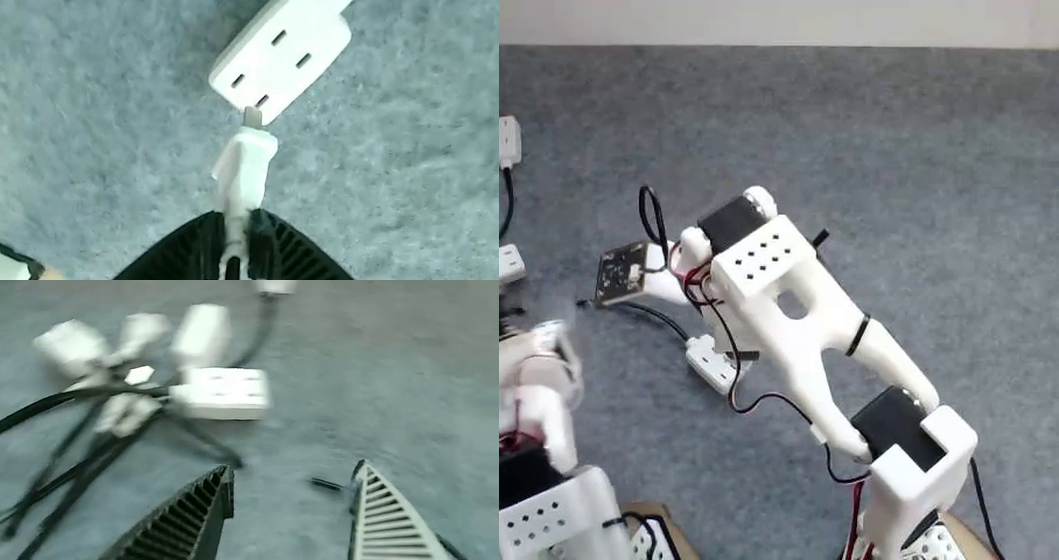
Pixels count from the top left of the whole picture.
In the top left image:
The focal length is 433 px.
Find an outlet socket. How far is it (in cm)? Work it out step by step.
Pixel: (282, 57)
Edges: (256, 15), (318, 77)
Size in pixels = √((318 − 256)² + (77 − 15)²) = 88 px
Physical size ≈ 3.1 cm
Depth = focal length × physical size ÷ size in pixels = 433 × 3.1 ÷ 88 = 15.3 cm
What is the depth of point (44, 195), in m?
0.209
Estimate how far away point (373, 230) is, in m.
0.207
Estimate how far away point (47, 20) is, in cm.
17.0
